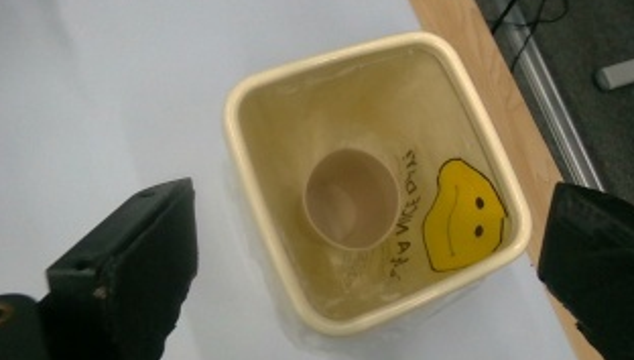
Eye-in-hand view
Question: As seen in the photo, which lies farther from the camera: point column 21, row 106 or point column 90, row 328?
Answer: Point column 21, row 106.

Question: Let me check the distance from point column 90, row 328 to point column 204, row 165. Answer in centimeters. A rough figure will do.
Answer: About 33 centimeters.

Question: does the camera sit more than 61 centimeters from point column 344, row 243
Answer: No.

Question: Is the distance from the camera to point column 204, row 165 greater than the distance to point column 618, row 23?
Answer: No.

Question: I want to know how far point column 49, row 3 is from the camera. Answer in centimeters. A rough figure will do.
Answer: About 38 centimeters.

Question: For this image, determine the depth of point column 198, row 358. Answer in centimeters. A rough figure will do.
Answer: About 35 centimeters.

